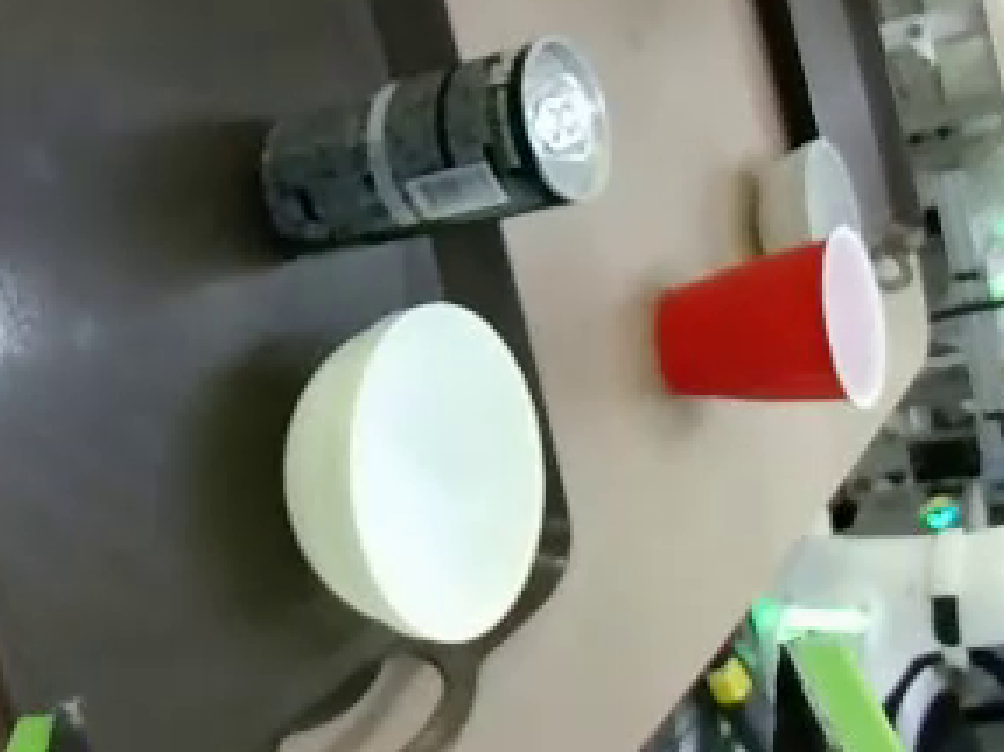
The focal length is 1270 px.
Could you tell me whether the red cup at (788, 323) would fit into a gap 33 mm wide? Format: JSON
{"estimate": false}
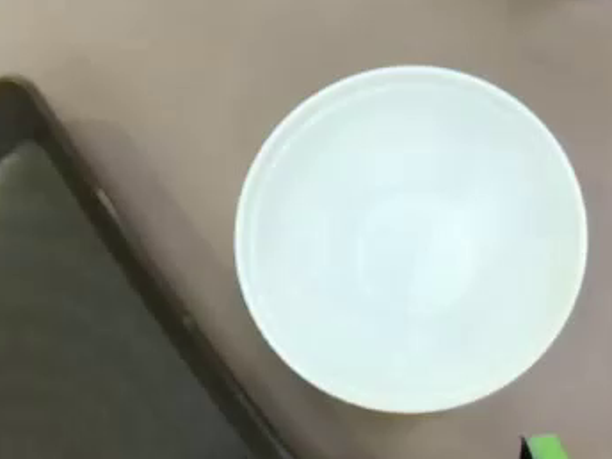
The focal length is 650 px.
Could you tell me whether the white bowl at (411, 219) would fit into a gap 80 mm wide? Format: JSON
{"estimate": false}
